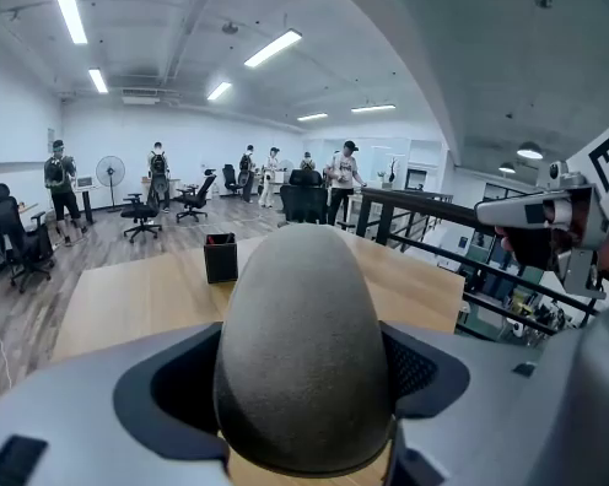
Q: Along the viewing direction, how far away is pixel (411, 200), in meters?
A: Close to 0.86 meters.
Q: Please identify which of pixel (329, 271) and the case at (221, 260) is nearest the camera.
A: Pixel (329, 271) is closer to the camera.
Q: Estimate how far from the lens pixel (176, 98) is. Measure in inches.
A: Depth: 130 inches.
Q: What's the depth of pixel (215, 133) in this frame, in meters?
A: Depth: 4.44 meters.
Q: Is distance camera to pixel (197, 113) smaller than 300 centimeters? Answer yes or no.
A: no
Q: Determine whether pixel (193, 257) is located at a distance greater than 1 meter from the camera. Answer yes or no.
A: no
